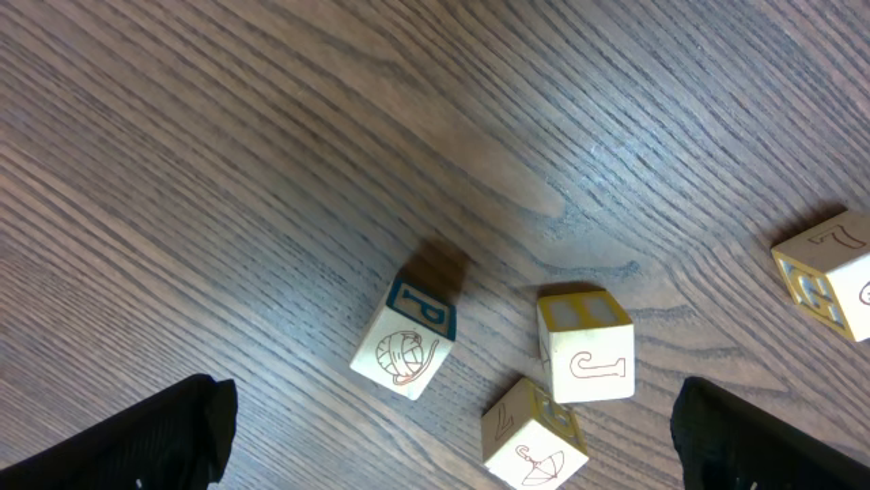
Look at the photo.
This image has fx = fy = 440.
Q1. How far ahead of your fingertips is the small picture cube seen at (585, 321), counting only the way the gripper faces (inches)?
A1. 2.4

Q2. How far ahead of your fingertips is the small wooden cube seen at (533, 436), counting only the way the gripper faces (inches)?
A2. 2.0

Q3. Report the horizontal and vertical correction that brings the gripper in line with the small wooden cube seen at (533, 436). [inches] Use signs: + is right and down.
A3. (1.5, 2.7)

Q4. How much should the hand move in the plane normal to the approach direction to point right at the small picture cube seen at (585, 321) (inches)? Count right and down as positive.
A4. (2.2, 0.9)

